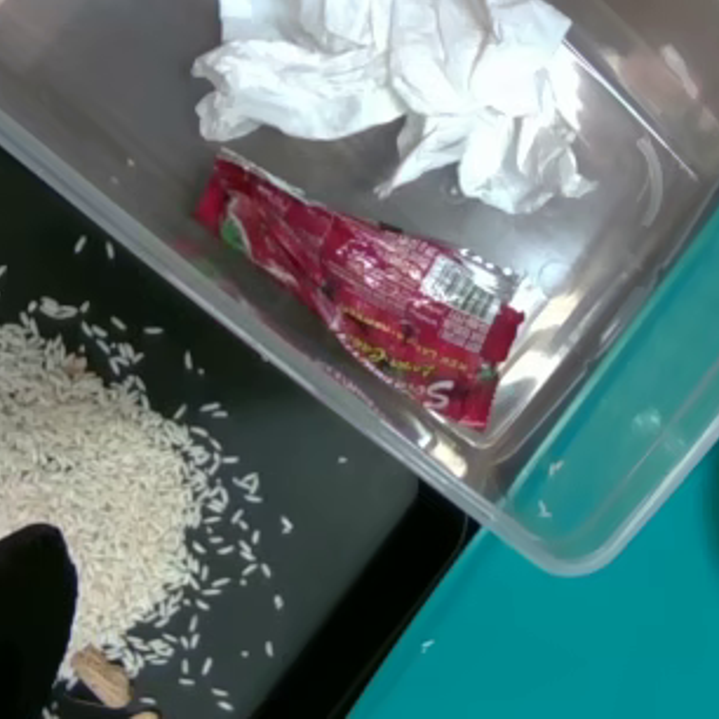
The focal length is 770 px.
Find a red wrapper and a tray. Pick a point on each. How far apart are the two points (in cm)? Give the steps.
Red wrapper: pixel (405, 297), depth ≈ 30.4 cm
Tray: pixel (635, 640), depth ≈ 35.5 cm
Offset across the image ≈ 19.1 cm
Depth offset = 35.5 − 30.4 = 5.1 cm
Distance = √(offset across the image² + depth offset²) = √(19.1² + 5.1²) = 19.8 cm
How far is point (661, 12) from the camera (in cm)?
29.9
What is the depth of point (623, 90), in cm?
33.2
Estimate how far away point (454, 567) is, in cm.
31.6
